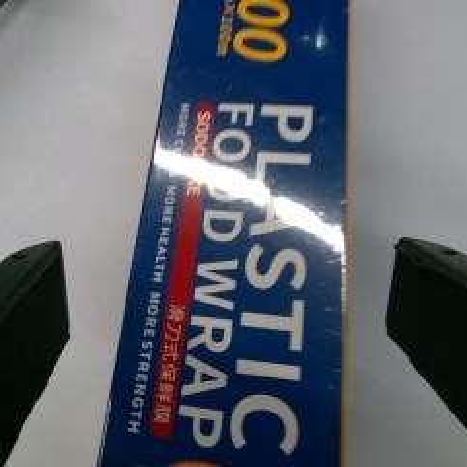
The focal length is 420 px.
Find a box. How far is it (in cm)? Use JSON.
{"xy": [224, 394], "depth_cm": 9.3}
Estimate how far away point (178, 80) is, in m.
0.123
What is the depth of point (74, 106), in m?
0.190
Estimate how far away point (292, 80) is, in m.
0.118
